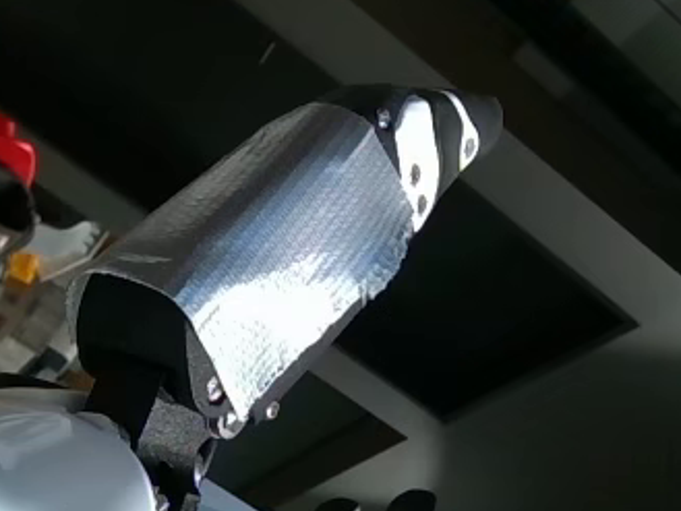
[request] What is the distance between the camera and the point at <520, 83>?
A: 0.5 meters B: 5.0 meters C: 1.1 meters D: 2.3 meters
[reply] D: 2.3 meters
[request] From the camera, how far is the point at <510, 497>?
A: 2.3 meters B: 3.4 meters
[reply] B: 3.4 meters
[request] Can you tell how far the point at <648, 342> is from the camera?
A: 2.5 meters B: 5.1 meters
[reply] A: 2.5 meters
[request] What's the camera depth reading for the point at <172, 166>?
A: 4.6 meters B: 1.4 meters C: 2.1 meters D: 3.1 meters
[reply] D: 3.1 meters
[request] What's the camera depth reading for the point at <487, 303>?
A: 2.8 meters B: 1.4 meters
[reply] A: 2.8 meters
